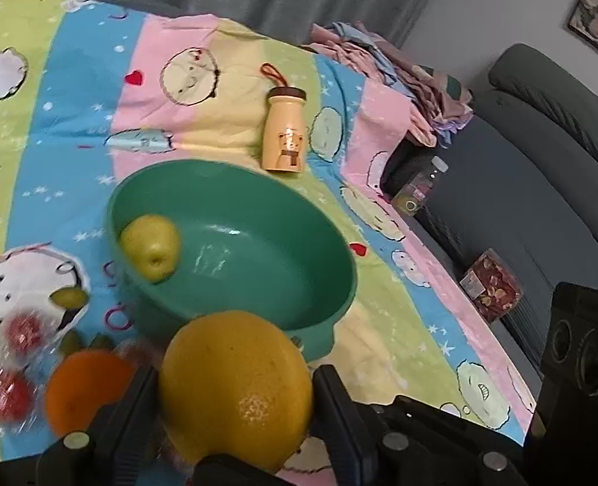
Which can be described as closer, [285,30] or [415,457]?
[415,457]

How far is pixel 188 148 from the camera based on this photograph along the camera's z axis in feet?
1.694

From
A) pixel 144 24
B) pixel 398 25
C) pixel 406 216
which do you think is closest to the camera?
pixel 144 24

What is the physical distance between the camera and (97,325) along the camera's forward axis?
22.6 centimetres

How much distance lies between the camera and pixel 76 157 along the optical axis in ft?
1.200

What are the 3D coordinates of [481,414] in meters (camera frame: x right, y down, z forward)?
(0.246, 0.207, 0.370)

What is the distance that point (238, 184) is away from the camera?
352mm

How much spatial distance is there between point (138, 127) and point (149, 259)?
0.290 metres

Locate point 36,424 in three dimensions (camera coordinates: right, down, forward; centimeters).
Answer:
(-15.8, 10.9, 14.8)

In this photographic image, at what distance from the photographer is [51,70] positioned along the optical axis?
1.108 feet

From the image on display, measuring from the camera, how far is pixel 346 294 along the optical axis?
0.901 feet

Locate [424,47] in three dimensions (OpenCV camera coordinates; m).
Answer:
(0.546, -0.811, 1.229)

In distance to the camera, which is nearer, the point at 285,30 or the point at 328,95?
the point at 328,95

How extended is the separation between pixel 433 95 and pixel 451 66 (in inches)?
25.66

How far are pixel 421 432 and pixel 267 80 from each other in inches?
21.82

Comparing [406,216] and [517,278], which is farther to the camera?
[406,216]

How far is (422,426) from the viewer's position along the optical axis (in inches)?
4.98

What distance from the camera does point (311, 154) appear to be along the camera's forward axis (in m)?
0.667

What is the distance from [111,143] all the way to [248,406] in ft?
1.561

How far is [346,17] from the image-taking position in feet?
3.594

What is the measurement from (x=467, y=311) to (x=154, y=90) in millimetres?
636

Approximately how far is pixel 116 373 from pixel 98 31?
0.460 meters

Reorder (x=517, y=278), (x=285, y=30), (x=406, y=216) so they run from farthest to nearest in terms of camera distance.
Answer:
(x=285, y=30), (x=406, y=216), (x=517, y=278)
